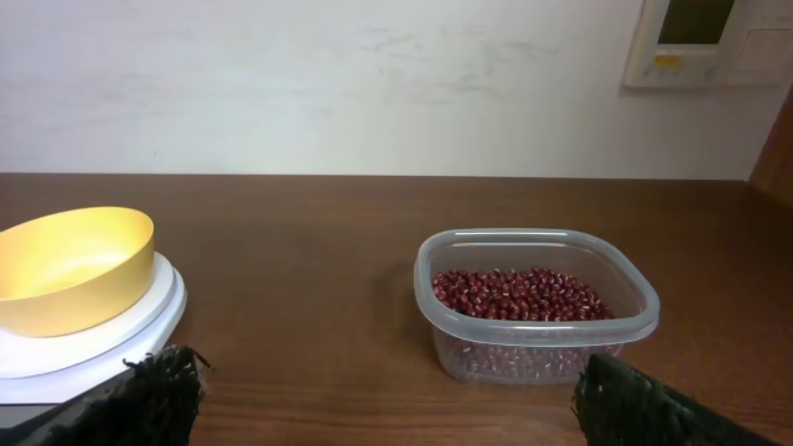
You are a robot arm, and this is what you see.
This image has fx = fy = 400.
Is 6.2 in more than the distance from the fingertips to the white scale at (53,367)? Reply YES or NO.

NO

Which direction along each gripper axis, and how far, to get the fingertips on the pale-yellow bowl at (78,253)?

10.7 in left, 3.7 in down, 8.9 in forward

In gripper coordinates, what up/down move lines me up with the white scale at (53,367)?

5.0 in down

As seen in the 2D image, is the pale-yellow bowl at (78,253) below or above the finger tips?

above

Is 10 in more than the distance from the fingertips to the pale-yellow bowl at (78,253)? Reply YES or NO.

NO

